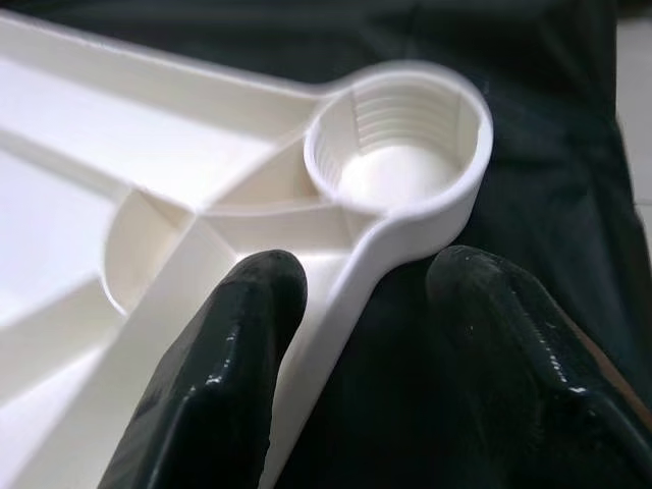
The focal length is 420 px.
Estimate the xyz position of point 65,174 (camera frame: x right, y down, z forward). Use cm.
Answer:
(-11.3, -3.0, 17.6)

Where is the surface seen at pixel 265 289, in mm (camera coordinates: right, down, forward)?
(-12, 8, 75)

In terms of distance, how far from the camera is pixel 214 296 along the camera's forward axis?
2.84 inches

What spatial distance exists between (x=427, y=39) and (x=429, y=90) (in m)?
0.045

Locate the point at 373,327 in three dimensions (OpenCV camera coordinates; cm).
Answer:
(1.2, 2.3, 11.4)

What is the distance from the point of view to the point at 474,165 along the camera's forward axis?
11.4 cm

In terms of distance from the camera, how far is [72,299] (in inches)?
5.25

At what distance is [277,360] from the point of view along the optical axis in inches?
3.08

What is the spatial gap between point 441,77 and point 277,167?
0.060m

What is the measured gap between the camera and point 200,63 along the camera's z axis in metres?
0.193

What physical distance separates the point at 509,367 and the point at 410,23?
5.94 inches

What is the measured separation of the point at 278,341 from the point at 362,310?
0.137 feet

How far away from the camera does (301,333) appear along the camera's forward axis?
3.93 inches

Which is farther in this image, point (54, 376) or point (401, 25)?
point (401, 25)

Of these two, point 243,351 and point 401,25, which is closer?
point 243,351

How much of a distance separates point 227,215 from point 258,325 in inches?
2.97

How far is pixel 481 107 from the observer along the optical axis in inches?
4.92

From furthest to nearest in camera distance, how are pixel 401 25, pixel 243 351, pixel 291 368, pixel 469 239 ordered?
1. pixel 401 25
2. pixel 469 239
3. pixel 291 368
4. pixel 243 351

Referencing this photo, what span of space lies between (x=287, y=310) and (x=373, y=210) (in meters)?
0.046

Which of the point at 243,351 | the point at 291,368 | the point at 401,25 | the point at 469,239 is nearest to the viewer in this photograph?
the point at 243,351

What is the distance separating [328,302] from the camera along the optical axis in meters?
0.110

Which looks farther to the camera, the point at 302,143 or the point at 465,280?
the point at 302,143

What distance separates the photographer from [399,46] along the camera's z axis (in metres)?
0.165
